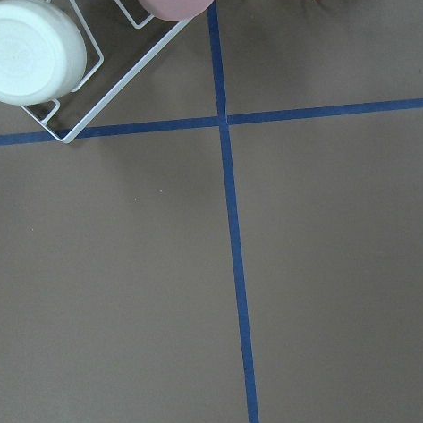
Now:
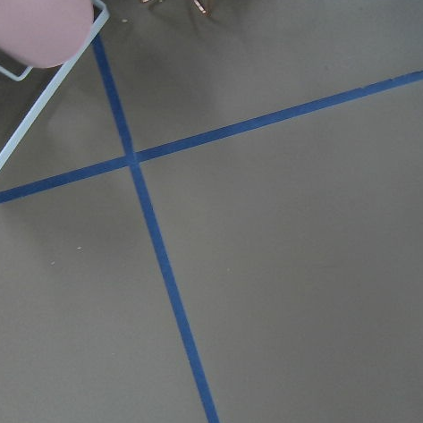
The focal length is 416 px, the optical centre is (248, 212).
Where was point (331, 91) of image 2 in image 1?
[420, 94]
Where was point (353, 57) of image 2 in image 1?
out of view
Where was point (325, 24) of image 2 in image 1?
out of view
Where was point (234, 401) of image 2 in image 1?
[270, 362]
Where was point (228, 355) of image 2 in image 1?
[273, 318]
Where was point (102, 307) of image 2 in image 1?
[170, 249]
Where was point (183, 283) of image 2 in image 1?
[246, 244]
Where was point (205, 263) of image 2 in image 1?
[269, 230]
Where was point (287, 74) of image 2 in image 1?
[382, 70]
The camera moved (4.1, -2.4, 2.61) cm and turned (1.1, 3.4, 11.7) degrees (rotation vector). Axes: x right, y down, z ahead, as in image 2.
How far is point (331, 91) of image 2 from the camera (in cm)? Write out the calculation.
In image 1: (420, 94)
Lens distortion: small
Without the rotation = (420, 94) rotated by (-1.1, -3.4, -11.7) degrees = (365, 76)
Shift in x = 365 - 331 = 34 px
Pixels from centre = 365 - 248 = 117 px
Depth = (focal length * move right - pixels from centre * move ahead) / shift = (416 * 4.1 - 117 * 2.61) / 34 = (1705.6 - 305.37) / 34 = 1400.23 / 34 = 41.2 cm
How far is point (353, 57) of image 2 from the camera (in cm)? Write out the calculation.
In image 1: out of view, so can't triangulate
Depth ≈ 41.6 cm
